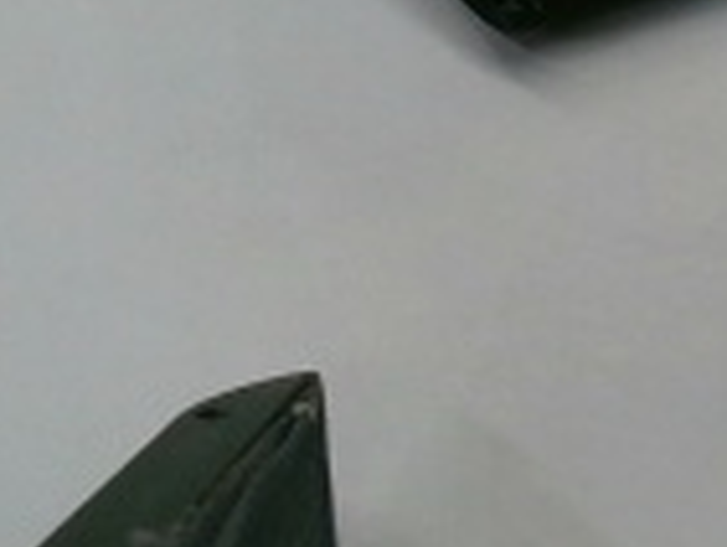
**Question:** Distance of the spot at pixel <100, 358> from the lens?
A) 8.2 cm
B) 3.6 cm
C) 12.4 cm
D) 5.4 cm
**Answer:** C

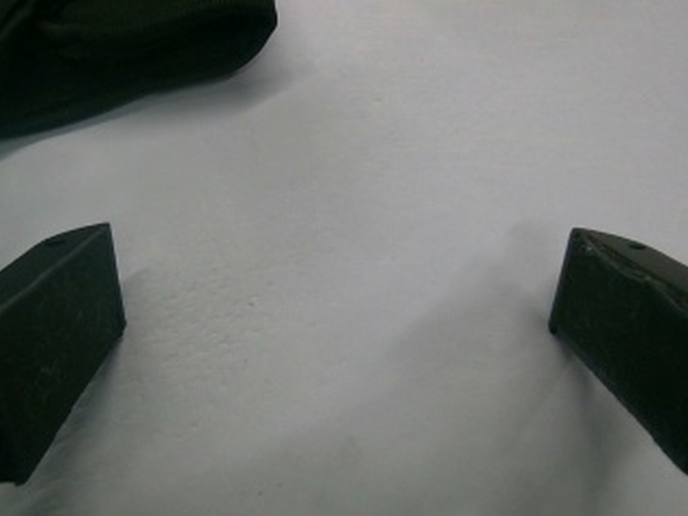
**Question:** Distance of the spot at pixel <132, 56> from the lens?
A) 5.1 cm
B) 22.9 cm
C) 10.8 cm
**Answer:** C

